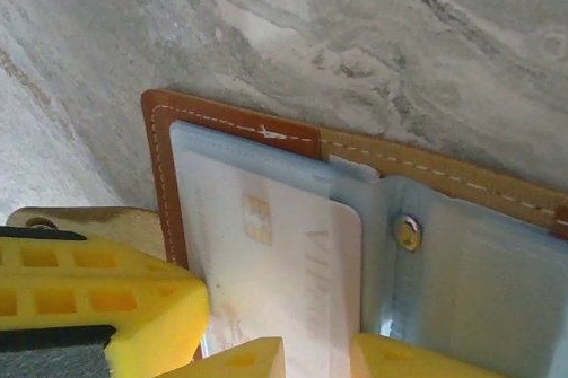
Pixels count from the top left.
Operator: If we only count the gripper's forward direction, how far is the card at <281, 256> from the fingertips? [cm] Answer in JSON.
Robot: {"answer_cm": 1.2}
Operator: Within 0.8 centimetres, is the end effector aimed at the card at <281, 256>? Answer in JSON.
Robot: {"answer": false}
